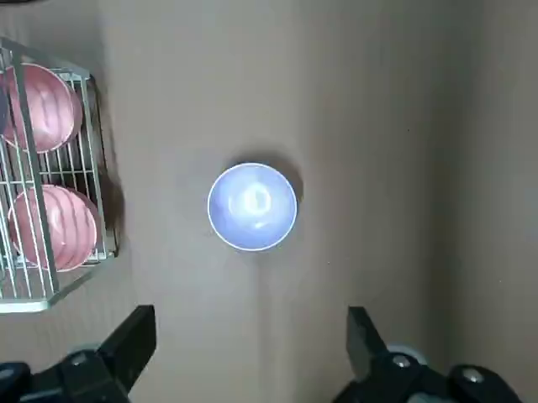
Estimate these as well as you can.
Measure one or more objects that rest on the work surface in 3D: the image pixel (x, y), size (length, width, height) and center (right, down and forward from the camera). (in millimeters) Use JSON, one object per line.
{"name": "blue bowl", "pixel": [252, 206], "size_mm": [135, 133, 45], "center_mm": [-26, 8, 525]}

